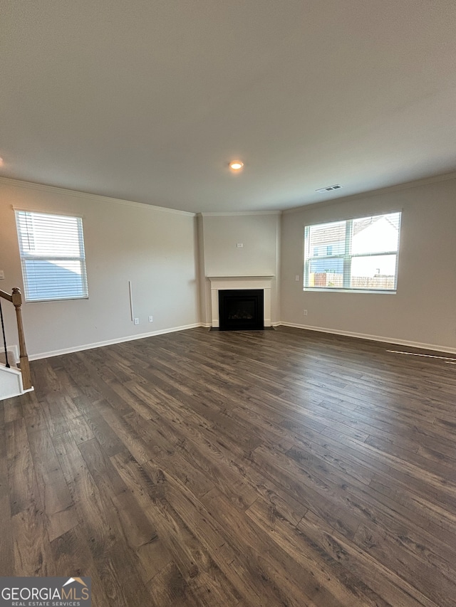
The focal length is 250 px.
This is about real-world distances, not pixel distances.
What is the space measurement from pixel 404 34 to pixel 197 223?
4.67 m

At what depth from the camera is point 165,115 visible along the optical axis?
2145 millimetres

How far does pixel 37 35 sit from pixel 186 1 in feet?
3.00

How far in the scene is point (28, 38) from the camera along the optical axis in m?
1.44

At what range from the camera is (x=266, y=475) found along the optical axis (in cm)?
158

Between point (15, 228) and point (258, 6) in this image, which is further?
point (15, 228)

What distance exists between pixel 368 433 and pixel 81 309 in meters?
4.38

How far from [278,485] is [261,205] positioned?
4.79m

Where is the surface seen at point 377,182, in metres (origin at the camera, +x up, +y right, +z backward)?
(1.90, 2.35, -3.87)

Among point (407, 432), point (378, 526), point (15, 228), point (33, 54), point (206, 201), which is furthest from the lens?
point (206, 201)

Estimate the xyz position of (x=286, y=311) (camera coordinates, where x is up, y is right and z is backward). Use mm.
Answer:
(-188, 1407, -5898)

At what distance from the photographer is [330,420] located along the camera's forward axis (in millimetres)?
2168

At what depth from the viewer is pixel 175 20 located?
1.36 m

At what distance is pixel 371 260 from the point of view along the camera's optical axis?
4.50 metres

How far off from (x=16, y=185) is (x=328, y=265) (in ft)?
17.8

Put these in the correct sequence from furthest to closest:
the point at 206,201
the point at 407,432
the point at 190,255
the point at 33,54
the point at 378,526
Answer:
the point at 190,255, the point at 206,201, the point at 407,432, the point at 33,54, the point at 378,526

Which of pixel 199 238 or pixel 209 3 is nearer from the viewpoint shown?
pixel 209 3

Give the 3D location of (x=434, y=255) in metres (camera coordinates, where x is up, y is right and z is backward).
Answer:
(0.75, 3.20, -3.82)

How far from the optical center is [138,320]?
4.98m

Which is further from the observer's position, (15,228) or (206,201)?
(206,201)

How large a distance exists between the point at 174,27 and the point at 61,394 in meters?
3.27

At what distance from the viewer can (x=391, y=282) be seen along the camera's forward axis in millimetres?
4293

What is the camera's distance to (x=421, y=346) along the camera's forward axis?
4.04 metres
